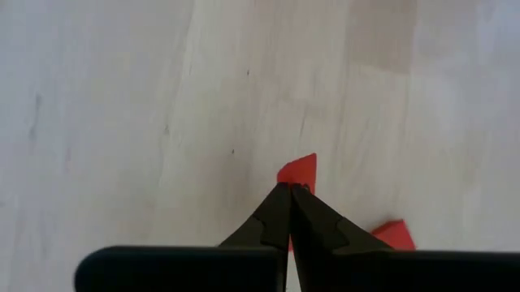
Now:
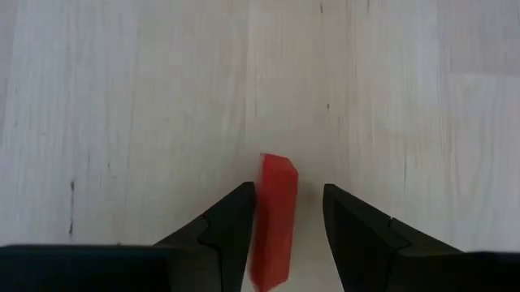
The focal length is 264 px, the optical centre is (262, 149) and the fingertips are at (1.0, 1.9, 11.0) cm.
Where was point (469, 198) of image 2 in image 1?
[350, 160]
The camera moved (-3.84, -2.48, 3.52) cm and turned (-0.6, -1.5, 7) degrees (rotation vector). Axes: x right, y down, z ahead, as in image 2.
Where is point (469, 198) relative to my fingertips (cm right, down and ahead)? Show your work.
Match in image 1: (350, 160)
Lens distortion: small
Corrected for the turn = (350, 160) rotated by (0.6, 1.5, -7) degrees = (358, 146)
Shift in x = 358 - 469 = -111 px
Pixels from centre = 358 - 262 = 96 px
Depth = (focal length * move right - pixels from centre * move ahead) / shift = (264 * (-3.84) - 96 * 3.52) / (-111) = (-1013.76 - 337.92) / (-111) = -1351.68 / (-111) = 12.2 cm
Right of the camera = (x - centre x) * depth / focal length = (469 - 262) * 12.2 / 264 = 9.6 cm
Down from the camera = (y - centre y) * depth / focal length = (198 - 149) * 12.2 / 264 = 2.3 cm
From the fingertips = (right, down, depth) - fingertips = (9.6, 2.3, 12.2) - (1.0, 1.9, 11.0) = (8.6, 0.4, 1.2) cm
Between the fingers? no
